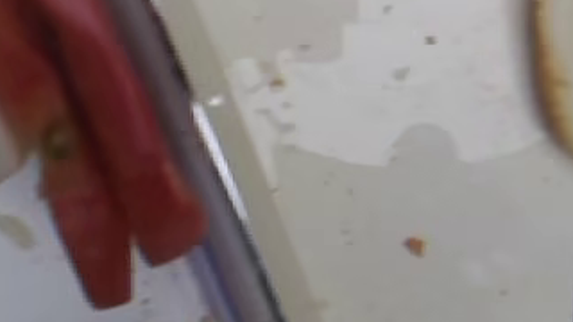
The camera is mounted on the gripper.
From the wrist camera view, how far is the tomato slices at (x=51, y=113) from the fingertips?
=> around 6.8 cm
